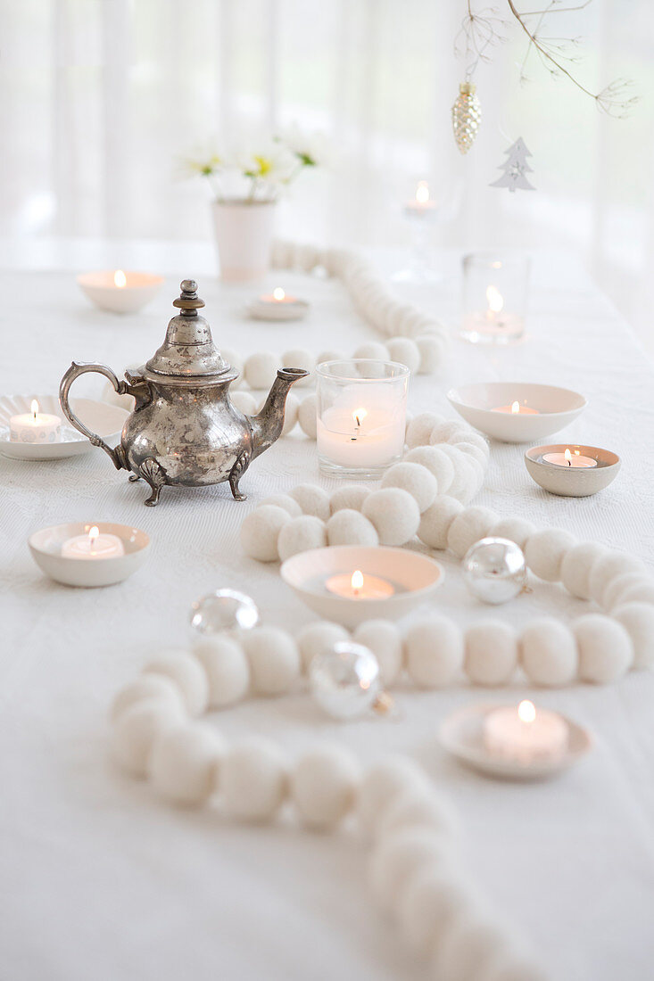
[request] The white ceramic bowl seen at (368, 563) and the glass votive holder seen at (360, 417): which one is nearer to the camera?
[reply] The white ceramic bowl is nearer.
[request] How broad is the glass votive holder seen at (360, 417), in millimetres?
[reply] It measures about 62 millimetres.
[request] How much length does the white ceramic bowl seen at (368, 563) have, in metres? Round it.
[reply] 0.09 metres or so.
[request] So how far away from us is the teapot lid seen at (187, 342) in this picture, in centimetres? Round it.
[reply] 99 centimetres from the camera.
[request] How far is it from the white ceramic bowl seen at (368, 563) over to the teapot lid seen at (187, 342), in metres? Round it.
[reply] Roughly 0.22 metres.
